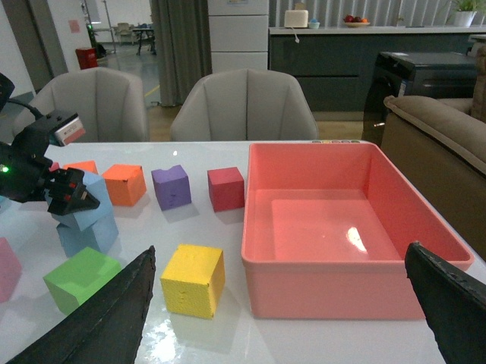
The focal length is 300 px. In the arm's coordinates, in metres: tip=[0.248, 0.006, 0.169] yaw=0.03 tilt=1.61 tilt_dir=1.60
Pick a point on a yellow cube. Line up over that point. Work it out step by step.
Yellow cube: pixel (193, 276)
Where the gripper would land: below the picture
Error right in the picture ≈ -0.073 m
Error up in the picture ≈ 0.183 m
Picture right, in the arm's axes = (cos(yaw), sin(yaw)) = (cos(0.03), sin(0.03)) = (1.000, 0.030)
Picture up, in the arm's axes = (-sin(yaw), cos(yaw)) = (-0.030, 1.000)
Move = error right × picture right + error up × picture up = -0.073 × (1.000, 0.030) + 0.183 × (-0.030, 1.000) = (-0.078, 0.181) m
New position = tip + move = (0.248, 0.006) + (-0.078, 0.181) = (0.170, 0.187) m
Length of the move = √((-0.078)² + 0.181²) = 0.197 m
Lined up before the move (within 0.02 m)? 0.197 ≥ 0.02, so no
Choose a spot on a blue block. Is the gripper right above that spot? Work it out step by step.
Blue block: pixel (100, 235)
Where the gripper would land: below the picture
Error right in the picture ≈ -0.233 m
Error up in the picture ≈ 0.294 m
Picture right, in the arm's axes = (cos(yaw), sin(yaw)) = (cos(0.03), sin(0.03)) = (1.000, 0.030)
Picture up, in the arm's axes = (-sin(yaw), cos(yaw)) = (-0.030, 1.000)
Move = error right × picture right + error up × picture up = -0.233 × (1.000, 0.030) + 0.294 × (-0.030, 1.000) = (-0.242, 0.287) m
New position = tip + move = (0.248, 0.006) + (-0.242, 0.287) = (0.006, 0.293) m
Length of the move = √((-0.242)² + 0.287²) = 0.375 m
Lined up (within 0.02 m)? 0.375 ≥ 0.02, so no
